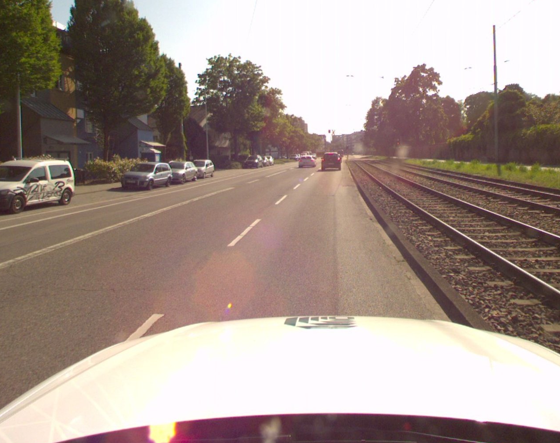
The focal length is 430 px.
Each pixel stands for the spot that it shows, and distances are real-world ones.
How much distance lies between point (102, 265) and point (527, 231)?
7.28m

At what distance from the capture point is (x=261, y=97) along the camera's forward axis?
66.1m

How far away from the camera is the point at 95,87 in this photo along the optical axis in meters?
27.5

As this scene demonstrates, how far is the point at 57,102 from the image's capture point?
29493 mm

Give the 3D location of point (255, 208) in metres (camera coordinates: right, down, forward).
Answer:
(-0.65, -0.41, 12.53)

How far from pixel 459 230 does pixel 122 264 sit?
6.20 m

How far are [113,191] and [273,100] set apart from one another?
45.6 metres

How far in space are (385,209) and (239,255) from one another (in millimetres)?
5446

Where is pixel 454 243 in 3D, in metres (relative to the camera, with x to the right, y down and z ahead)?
(2.94, 0.36, 7.12)

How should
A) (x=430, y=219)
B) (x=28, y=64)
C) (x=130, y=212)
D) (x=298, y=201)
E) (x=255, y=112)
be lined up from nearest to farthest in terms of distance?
(x=430, y=219) < (x=130, y=212) < (x=298, y=201) < (x=28, y=64) < (x=255, y=112)

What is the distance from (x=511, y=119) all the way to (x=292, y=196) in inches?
1043

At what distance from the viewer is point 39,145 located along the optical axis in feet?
80.6

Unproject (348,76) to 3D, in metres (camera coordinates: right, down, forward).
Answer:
(3.88, -8.01, 22.88)

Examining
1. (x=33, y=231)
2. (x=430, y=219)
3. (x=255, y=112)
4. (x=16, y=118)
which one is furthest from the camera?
(x=255, y=112)

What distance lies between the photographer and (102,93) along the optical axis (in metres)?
28.0

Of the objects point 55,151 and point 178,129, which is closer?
point 55,151

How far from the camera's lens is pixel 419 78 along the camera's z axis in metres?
70.1

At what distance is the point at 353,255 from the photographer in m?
6.61

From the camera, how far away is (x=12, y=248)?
27.0 feet

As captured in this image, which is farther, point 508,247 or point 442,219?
point 442,219

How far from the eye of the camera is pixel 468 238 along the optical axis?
295 inches

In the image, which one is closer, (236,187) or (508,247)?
(508,247)

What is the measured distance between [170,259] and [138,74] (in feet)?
84.3
